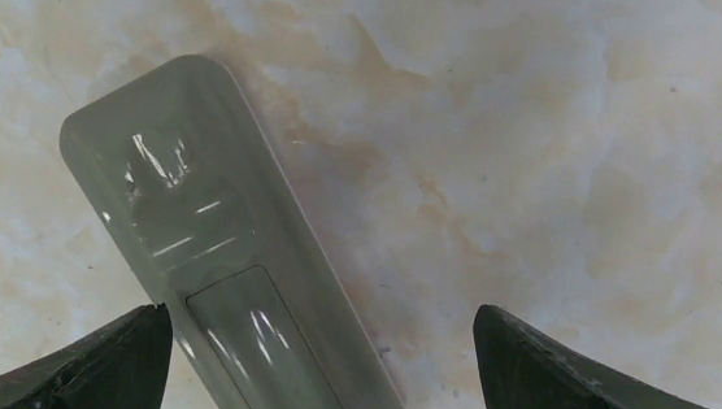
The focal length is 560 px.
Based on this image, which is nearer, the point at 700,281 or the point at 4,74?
the point at 4,74

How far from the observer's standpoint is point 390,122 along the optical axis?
0.526 ft

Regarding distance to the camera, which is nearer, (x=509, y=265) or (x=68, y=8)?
(x=68, y=8)

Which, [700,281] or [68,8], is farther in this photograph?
[700,281]

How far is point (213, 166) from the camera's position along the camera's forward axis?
0.143 meters

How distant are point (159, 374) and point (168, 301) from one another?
2.1cm

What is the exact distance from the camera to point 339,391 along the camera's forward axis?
15.7cm

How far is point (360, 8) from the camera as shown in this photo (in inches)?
6.03

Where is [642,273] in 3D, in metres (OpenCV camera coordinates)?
(0.085, 0.021, 0.174)

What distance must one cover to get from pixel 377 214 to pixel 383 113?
2.9 centimetres

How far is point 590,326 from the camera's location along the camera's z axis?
0.580ft

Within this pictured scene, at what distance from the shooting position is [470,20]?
0.155 meters

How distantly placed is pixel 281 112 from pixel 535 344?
91 mm

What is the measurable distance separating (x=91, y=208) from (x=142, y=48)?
0.160 feet

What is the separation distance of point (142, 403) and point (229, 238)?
4.6 cm

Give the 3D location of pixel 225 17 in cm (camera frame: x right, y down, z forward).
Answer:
(-3.7, -5.0, 15.2)

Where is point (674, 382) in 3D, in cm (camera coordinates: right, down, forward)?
(10.2, 5.8, 18.3)

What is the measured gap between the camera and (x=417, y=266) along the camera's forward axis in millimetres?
170

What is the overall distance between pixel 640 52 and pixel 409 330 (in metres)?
0.102

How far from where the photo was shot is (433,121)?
0.161 meters

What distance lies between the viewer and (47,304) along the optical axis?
0.169m
